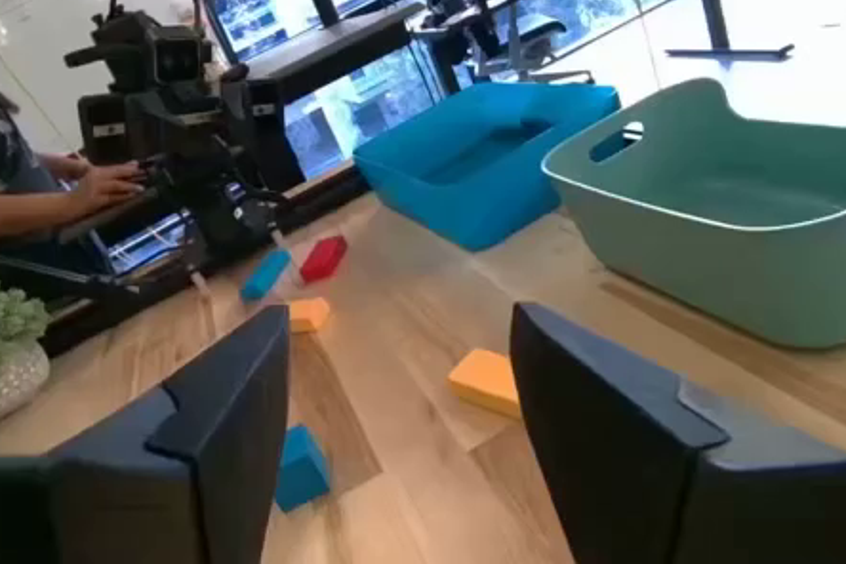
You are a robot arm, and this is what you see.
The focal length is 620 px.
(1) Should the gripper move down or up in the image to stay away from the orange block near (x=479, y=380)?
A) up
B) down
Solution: A)
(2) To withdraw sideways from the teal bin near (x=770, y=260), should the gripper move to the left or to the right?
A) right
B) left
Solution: B)
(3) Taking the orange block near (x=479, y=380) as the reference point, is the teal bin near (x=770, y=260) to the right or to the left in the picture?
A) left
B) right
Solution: B)
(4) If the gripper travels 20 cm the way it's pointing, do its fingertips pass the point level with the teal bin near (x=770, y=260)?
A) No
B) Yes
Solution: B)
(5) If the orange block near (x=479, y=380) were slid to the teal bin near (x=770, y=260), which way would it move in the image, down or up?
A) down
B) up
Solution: B)
